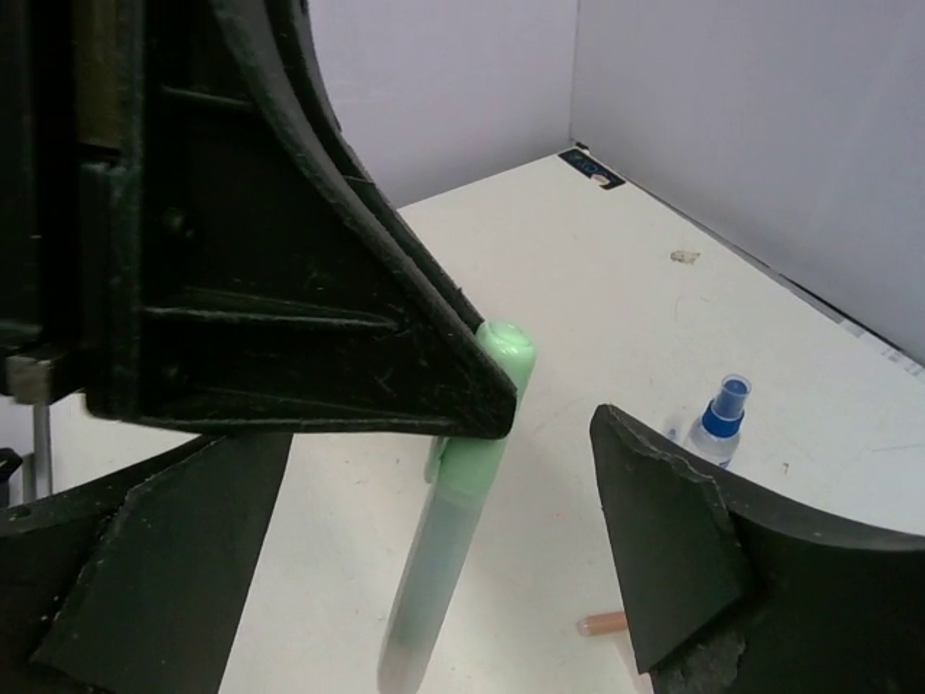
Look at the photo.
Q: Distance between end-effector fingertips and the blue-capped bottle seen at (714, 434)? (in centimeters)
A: about 27.5 centimetres
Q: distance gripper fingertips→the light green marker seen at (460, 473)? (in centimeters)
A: about 1.6 centimetres
